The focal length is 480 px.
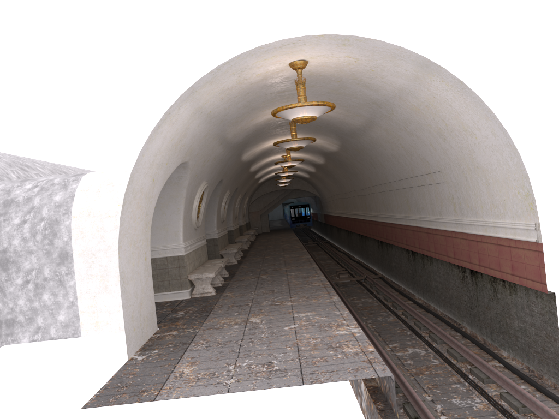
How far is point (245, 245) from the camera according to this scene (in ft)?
75.1

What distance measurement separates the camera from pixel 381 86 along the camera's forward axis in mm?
8226

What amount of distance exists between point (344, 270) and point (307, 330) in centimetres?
1177

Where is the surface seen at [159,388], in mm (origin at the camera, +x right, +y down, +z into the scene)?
(-1292, 1919, 5196)

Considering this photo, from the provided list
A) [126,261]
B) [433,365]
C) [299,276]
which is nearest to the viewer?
[126,261]

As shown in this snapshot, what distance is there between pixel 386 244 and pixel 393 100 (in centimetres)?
842

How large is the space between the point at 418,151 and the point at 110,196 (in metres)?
6.10

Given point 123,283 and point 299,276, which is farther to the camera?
point 299,276

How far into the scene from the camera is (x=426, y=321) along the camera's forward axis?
9.88 m

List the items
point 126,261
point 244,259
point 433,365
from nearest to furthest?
point 126,261, point 433,365, point 244,259

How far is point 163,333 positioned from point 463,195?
574 cm

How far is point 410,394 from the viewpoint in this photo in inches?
256

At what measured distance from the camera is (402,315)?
11.3 m

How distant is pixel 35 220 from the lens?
8.12 metres

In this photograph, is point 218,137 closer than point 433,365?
No

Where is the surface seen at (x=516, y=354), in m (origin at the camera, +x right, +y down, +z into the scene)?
(3.76, 2.31, 7.68)

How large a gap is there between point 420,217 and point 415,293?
2679mm

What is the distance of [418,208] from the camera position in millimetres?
11704

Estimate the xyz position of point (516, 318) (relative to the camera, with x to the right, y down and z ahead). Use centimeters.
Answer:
(370, 170, 757)

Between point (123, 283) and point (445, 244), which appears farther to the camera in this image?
point (445, 244)

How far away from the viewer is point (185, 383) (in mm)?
5262

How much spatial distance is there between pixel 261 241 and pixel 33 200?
19.4 m

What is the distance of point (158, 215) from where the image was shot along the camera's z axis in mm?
10646
